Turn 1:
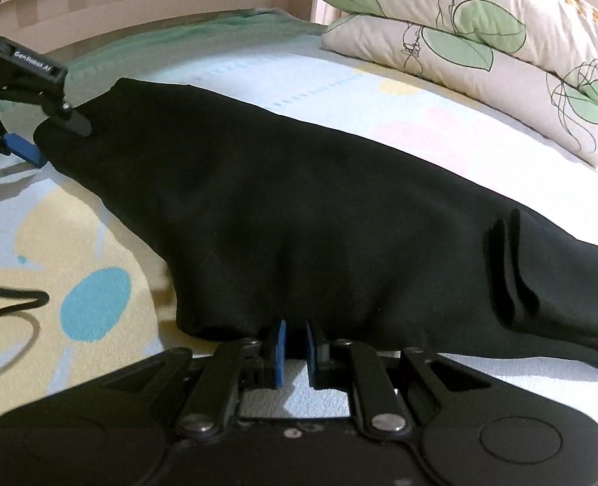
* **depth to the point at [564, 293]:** 14.2 cm
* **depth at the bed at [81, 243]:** 17.6 cm
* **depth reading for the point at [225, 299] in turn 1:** 13.9 cm
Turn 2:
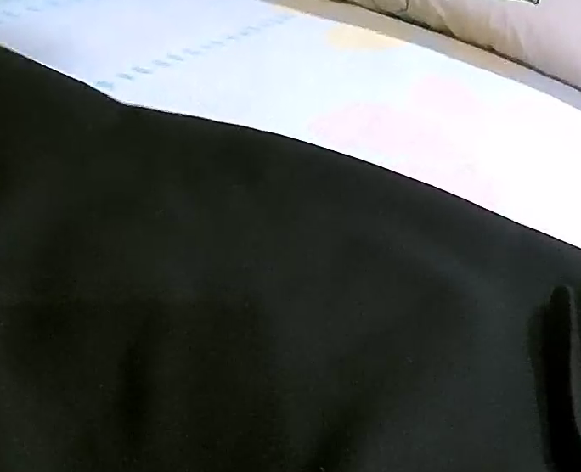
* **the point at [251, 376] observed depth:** 16.1 cm
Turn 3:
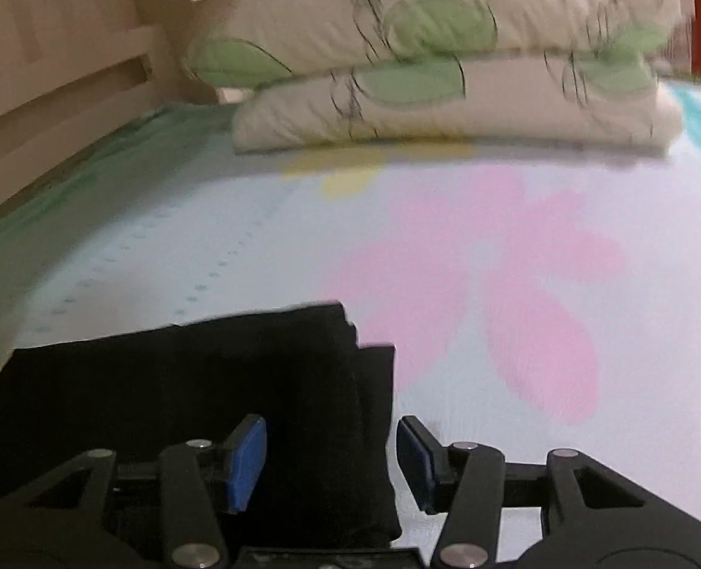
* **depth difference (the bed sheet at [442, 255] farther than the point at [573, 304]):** 6.8 cm
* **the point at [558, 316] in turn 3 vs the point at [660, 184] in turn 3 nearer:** the point at [558, 316] in turn 3
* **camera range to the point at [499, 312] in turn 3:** 28.4 cm
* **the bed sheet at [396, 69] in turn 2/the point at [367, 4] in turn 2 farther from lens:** the point at [367, 4] in turn 2
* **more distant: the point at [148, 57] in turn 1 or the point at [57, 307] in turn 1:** the point at [148, 57] in turn 1
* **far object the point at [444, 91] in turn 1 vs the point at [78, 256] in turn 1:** the point at [444, 91] in turn 1
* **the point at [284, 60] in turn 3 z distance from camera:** 52.2 cm
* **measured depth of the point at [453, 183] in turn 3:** 44.3 cm
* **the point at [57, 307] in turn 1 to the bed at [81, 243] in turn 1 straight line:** 5.0 cm
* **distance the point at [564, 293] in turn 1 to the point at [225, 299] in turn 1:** 19.0 cm
